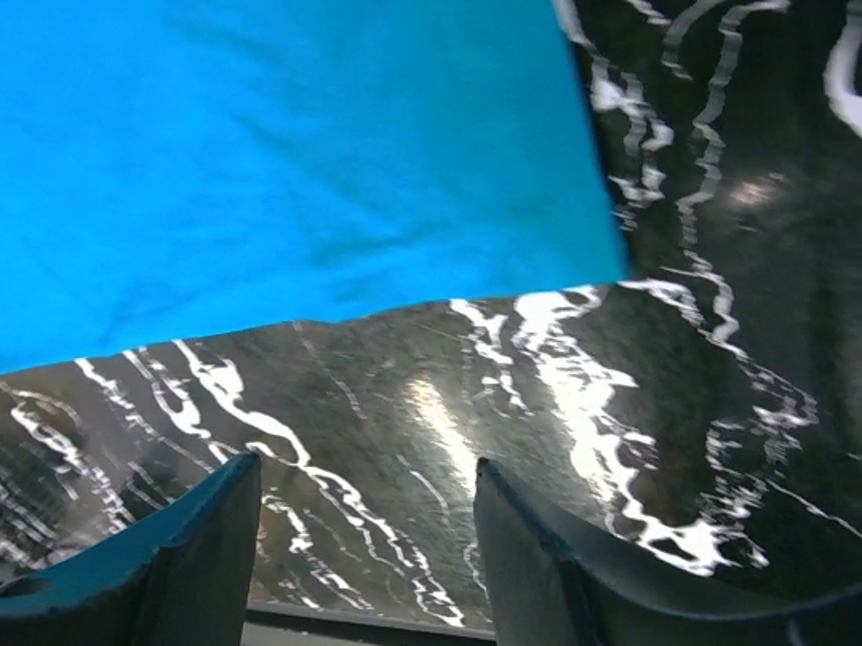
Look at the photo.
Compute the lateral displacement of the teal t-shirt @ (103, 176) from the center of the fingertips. Left: 81 mm
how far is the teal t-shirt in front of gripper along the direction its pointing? 93 mm
